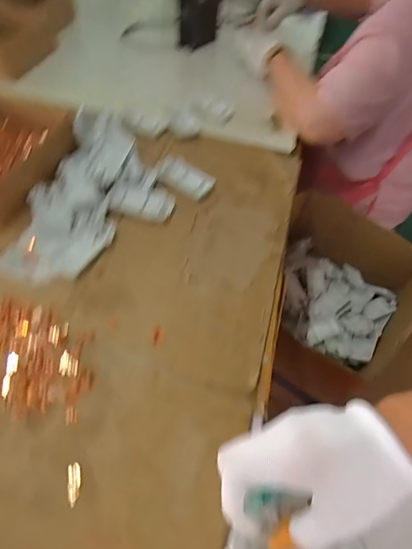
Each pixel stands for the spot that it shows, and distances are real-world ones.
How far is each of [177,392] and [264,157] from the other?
41.8 cm

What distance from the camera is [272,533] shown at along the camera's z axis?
0.859 feet

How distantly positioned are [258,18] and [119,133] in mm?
587

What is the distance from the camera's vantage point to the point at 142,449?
0.37 meters

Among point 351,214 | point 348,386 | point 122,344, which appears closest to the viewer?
point 122,344

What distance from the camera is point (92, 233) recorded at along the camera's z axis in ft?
1.70

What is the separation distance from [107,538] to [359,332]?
57.8cm

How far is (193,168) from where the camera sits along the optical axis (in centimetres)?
59.9

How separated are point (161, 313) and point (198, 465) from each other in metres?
0.17

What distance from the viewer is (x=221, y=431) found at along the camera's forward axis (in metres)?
0.38

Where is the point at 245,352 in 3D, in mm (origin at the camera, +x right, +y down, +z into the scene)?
(44, 88, 434)

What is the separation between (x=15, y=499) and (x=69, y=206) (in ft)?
1.15

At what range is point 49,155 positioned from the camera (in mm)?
578

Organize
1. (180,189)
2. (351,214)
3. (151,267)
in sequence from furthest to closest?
(351,214), (180,189), (151,267)

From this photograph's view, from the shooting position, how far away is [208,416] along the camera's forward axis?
38.9 cm

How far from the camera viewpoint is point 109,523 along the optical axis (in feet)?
1.08

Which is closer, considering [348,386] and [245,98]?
[348,386]

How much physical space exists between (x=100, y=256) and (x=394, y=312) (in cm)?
61.0

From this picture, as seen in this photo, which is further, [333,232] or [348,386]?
[333,232]

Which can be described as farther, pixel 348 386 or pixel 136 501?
pixel 348 386

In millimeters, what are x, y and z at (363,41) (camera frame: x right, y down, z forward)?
(256, -379, 627)

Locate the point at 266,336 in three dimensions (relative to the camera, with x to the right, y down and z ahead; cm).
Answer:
(7.0, 7.2, 44.8)

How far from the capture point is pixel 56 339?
419 mm
